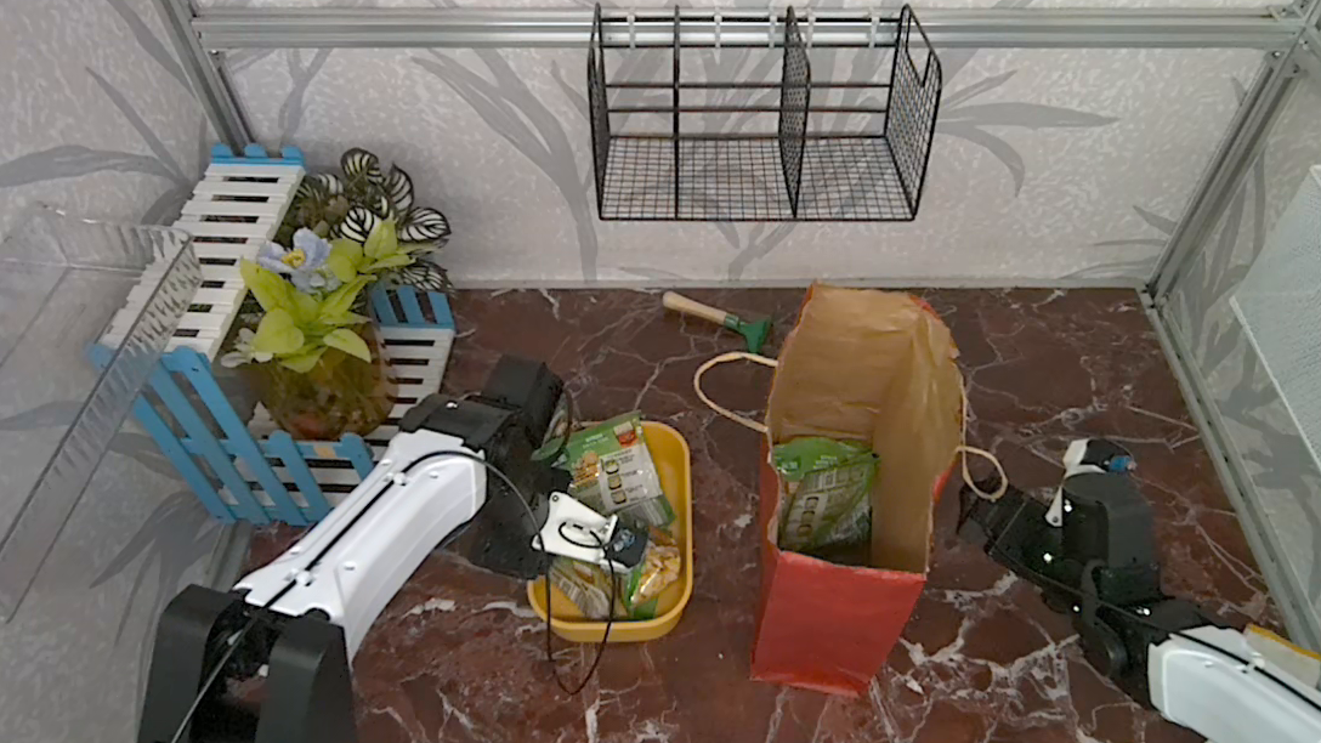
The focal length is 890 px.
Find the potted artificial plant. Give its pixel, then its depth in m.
(317, 335), 0.851 m
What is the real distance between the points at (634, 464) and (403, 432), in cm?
41.2
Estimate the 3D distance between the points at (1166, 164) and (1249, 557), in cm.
48.9
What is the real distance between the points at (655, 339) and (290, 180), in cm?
47.4
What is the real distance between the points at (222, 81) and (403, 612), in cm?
61.9
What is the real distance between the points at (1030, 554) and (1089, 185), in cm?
58.6
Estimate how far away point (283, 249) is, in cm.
86.6
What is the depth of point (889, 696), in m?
0.88
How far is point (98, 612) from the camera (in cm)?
84.8
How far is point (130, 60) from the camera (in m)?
0.89
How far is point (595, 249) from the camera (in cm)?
123.4
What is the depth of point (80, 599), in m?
0.82
